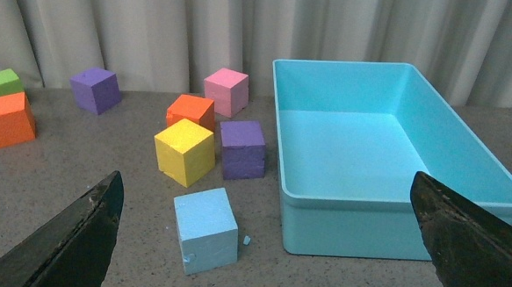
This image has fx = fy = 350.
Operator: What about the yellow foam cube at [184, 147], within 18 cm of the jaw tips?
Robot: No.
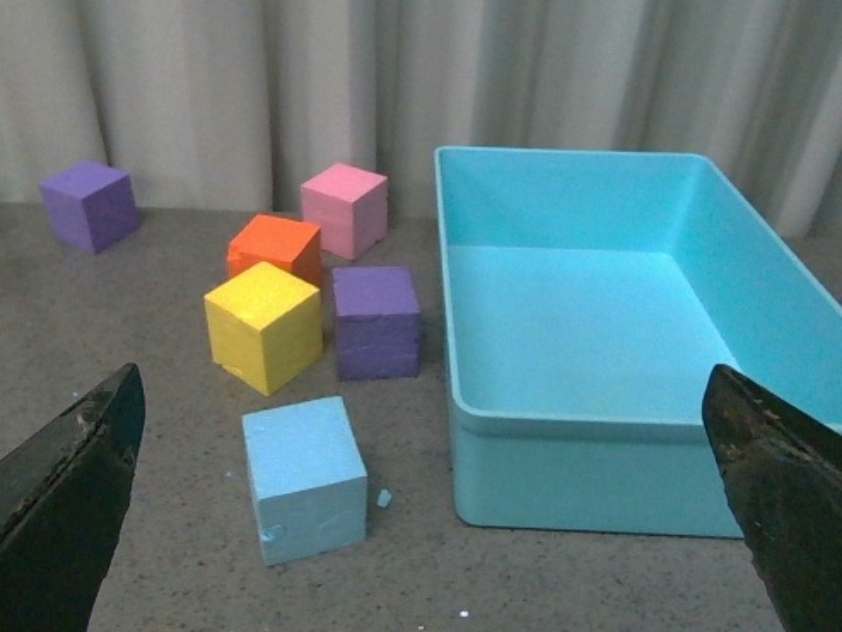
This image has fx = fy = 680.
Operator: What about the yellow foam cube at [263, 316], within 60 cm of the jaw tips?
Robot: Yes.
